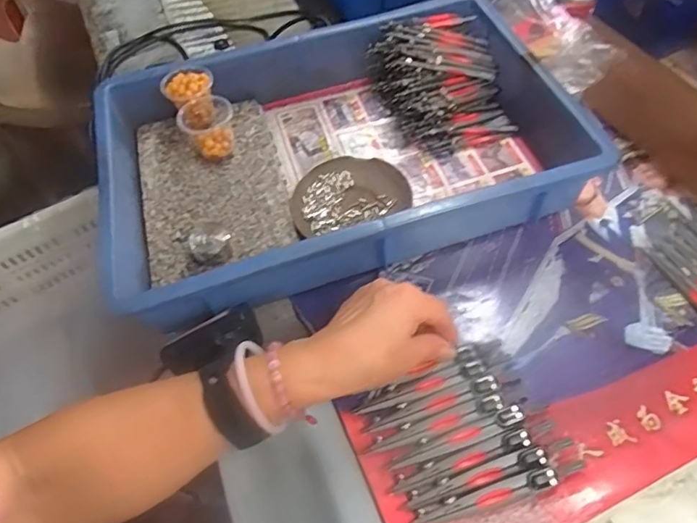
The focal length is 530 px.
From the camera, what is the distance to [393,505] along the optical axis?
38.0 centimetres

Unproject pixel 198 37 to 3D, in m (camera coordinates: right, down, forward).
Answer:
(-0.204, -0.306, 0.716)

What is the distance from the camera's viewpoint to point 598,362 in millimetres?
424

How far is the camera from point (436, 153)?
554mm

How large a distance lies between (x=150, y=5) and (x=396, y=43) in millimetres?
431

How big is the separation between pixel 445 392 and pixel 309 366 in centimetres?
12.3

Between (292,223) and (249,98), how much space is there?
0.18 m

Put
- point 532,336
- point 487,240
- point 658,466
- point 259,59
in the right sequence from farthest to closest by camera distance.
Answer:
1. point 259,59
2. point 487,240
3. point 532,336
4. point 658,466

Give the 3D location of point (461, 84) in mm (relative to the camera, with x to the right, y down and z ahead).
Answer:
(123, -192, 559)

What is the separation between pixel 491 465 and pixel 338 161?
0.32m

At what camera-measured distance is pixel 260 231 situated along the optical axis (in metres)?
0.49

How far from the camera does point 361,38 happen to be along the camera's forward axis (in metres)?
0.58

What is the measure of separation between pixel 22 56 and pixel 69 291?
2.382ft

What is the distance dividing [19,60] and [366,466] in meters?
1.31

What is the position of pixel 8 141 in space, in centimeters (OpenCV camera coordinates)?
(-95.1, -33.9, 151.2)

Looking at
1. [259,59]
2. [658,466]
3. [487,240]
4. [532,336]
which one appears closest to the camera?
[658,466]

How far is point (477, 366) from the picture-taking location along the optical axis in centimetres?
42.1

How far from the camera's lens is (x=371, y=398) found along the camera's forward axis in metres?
0.42

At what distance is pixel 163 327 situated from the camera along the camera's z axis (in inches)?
17.39

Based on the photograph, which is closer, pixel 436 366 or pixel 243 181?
pixel 436 366

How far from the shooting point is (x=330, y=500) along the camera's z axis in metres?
0.37

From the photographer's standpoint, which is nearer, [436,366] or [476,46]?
[436,366]

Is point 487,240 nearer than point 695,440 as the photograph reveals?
No
